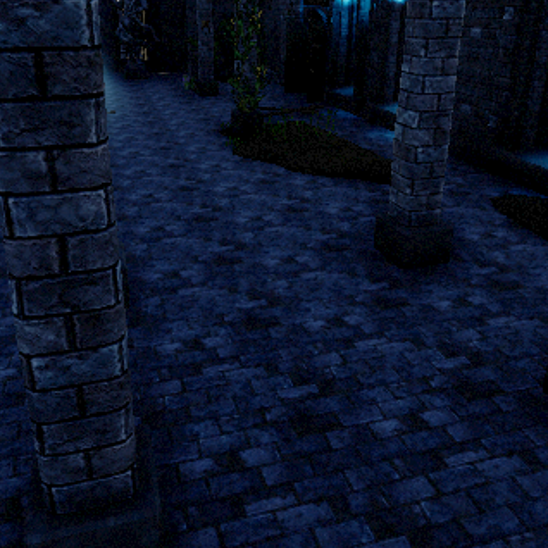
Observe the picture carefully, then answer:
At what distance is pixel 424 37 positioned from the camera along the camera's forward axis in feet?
19.2

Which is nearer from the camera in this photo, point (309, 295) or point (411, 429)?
point (411, 429)

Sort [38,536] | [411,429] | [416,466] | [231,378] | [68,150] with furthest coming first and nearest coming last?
[231,378]
[411,429]
[416,466]
[38,536]
[68,150]

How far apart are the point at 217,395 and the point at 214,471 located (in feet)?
2.63

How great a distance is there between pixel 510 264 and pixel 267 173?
4.95 metres

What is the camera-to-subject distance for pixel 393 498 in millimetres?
3999

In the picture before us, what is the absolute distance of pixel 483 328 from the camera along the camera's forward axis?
5.87 m

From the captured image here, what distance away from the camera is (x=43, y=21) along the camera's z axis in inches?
80.1

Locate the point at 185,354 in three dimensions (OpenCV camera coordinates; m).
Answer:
(-0.85, 0.72, 5.35)

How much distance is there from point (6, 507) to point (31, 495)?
2.41ft

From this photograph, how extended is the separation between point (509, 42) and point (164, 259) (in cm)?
728

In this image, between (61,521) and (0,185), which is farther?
(61,521)

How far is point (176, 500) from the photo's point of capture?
12.9 ft

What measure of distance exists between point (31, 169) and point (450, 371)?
13.6ft

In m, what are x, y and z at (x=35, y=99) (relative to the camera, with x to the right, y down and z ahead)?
(-0.99, -0.73, 2.16)

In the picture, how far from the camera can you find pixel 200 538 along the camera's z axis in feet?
12.1

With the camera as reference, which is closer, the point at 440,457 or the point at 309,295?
the point at 440,457

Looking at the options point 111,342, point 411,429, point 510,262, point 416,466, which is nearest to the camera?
point 111,342

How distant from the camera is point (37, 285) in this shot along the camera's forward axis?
8.30ft

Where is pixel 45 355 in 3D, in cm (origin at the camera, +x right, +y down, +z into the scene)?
(-111, 38, 270)

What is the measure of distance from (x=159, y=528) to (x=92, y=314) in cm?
137

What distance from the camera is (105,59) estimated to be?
24120mm

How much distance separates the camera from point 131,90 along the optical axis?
64.9 ft
